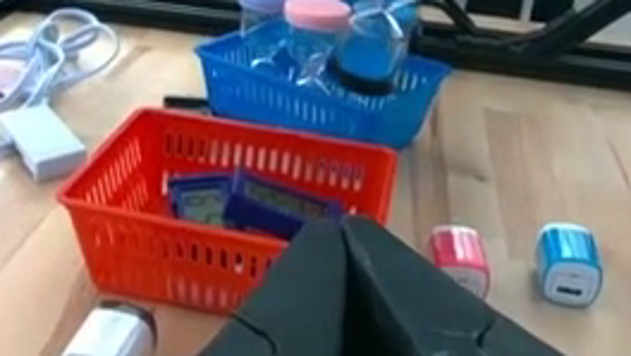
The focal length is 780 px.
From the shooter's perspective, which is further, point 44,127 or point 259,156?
point 44,127

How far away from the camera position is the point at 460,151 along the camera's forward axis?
570 millimetres

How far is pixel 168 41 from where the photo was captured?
707 mm

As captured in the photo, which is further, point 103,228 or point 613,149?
point 613,149

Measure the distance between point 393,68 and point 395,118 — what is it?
35 mm

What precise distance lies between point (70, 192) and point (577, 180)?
0.35 m

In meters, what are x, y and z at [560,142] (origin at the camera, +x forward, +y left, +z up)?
(0.604, -0.187, 0.028)

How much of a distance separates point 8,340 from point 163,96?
283mm

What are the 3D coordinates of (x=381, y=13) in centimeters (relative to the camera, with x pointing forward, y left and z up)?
(49.1, -4.1, 10.6)

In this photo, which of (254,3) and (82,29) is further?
(82,29)

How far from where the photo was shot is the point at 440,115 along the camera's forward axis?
2.042 feet

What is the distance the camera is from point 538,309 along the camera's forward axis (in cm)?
41.9

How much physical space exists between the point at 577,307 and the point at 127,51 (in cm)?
43.2

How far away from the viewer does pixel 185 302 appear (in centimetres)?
38.2

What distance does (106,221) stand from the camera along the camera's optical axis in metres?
0.36

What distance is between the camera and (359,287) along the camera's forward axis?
0.09 m

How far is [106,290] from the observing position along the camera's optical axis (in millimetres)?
388

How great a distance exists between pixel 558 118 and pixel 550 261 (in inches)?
9.90

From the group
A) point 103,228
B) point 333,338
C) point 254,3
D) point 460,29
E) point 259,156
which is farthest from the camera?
point 460,29

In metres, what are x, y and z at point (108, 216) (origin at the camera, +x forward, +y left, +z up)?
(0.353, 0.095, -0.017)

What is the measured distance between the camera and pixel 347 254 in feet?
0.30

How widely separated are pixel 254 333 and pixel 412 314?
0.02m

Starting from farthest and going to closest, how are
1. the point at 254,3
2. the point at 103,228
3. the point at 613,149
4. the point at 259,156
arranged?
the point at 613,149, the point at 254,3, the point at 259,156, the point at 103,228
